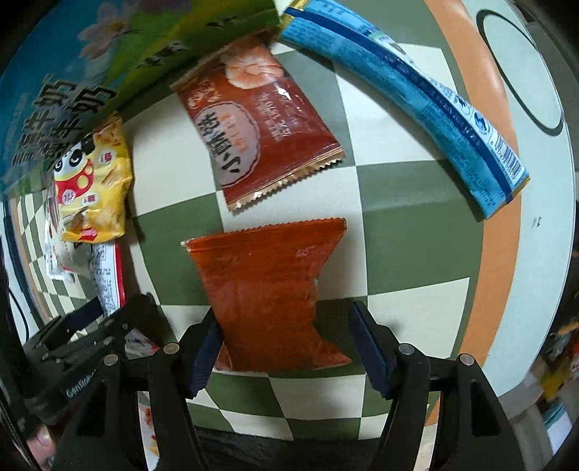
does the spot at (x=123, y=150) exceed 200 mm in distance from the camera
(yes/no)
no
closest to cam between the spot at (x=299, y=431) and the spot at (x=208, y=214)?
the spot at (x=208, y=214)
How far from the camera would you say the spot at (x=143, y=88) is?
114 mm
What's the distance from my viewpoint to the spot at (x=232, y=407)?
219 mm
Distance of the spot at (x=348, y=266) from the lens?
141 mm
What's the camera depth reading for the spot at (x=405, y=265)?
134 mm
